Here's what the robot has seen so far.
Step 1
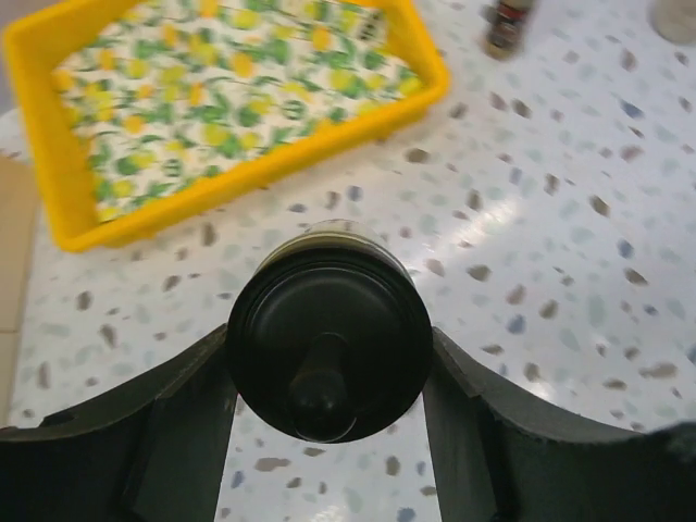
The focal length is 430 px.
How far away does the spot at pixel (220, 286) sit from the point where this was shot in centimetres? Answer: Roughly 40.7 centimeters
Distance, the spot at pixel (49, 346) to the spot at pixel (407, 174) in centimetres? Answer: Roughly 38.8 centimeters
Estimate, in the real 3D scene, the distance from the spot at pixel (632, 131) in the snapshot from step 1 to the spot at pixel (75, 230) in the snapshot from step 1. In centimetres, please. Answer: Roughly 52.6 centimeters
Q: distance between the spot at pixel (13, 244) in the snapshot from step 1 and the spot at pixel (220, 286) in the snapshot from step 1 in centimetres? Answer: Roughly 20.4 centimeters
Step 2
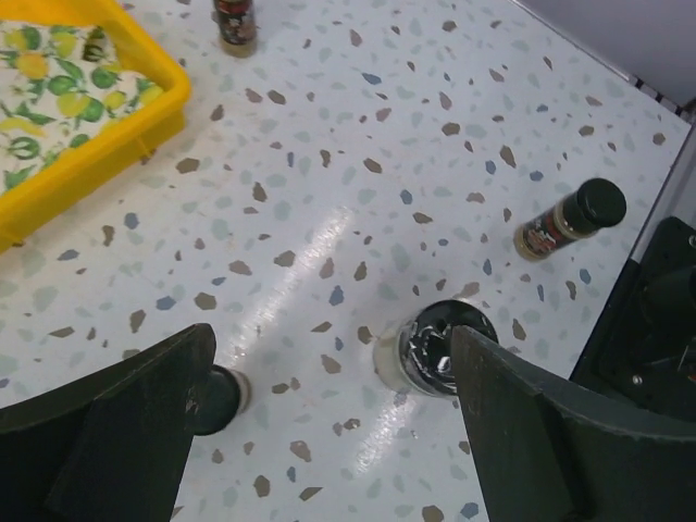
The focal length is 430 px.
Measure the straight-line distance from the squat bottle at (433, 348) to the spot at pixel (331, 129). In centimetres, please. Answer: Roughly 25.6 centimeters
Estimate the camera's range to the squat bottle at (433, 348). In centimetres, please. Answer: Roughly 26.7 centimeters
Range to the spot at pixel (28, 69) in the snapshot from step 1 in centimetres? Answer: Roughly 41.1 centimeters
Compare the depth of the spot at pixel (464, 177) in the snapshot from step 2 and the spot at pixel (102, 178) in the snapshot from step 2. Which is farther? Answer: The spot at pixel (464, 177) in the snapshot from step 2
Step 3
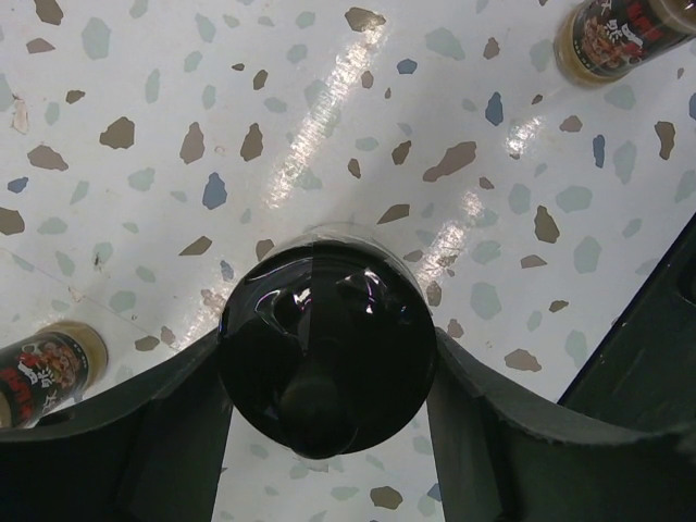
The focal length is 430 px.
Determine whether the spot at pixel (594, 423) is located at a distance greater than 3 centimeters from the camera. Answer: Yep
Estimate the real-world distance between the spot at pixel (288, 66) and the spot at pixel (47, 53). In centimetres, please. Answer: Roughly 12.2 centimeters
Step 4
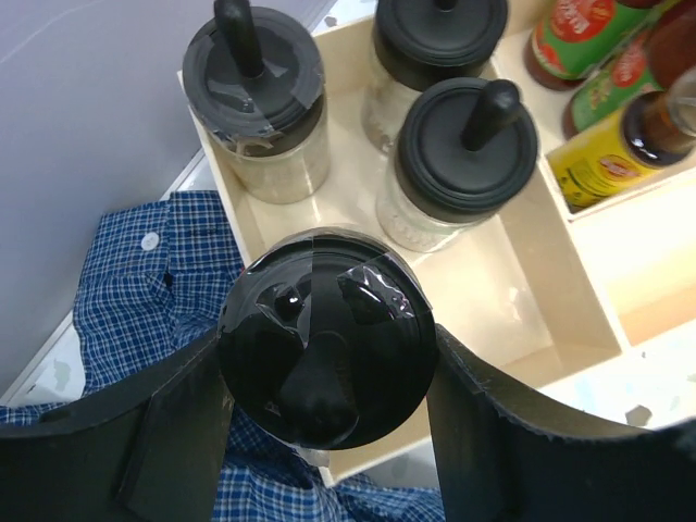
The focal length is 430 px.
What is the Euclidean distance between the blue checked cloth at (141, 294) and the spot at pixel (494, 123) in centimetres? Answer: Roughly 22.4 centimeters
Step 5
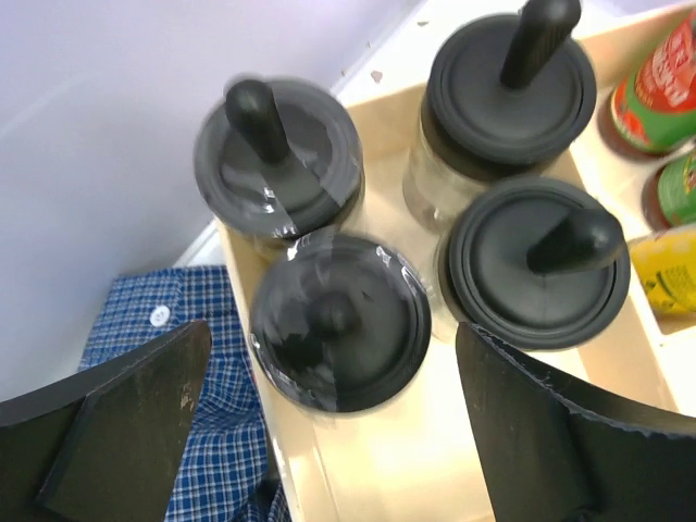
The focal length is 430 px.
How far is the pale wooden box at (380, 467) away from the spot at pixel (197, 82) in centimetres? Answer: Roughly 22.2 centimeters
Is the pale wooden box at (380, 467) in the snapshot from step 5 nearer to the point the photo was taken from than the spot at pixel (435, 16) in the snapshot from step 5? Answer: Yep
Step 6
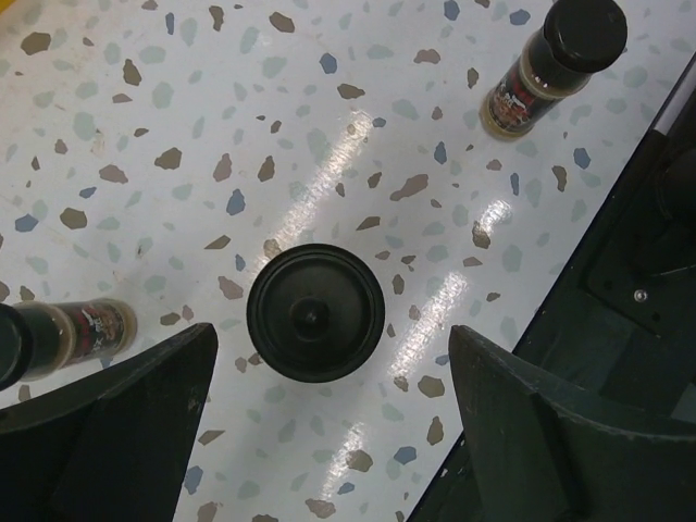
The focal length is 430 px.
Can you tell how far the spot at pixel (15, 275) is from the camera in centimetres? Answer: Roughly 28.9 centimeters
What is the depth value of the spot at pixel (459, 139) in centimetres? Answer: Roughly 30.5 centimeters
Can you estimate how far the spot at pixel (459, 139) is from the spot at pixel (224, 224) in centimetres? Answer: Roughly 17.8 centimeters
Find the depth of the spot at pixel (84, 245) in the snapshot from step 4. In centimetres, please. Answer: Roughly 27.2 centimeters
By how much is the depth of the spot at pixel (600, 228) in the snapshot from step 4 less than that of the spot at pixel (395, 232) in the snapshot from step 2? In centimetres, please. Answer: 11.0 centimeters
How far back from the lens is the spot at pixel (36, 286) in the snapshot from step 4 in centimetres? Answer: Roughly 25.0 centimeters
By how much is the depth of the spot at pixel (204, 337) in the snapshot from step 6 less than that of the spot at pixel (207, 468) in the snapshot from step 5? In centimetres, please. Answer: 5.9 centimeters
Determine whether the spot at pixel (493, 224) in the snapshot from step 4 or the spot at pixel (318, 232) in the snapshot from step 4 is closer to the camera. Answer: The spot at pixel (318, 232) in the snapshot from step 4
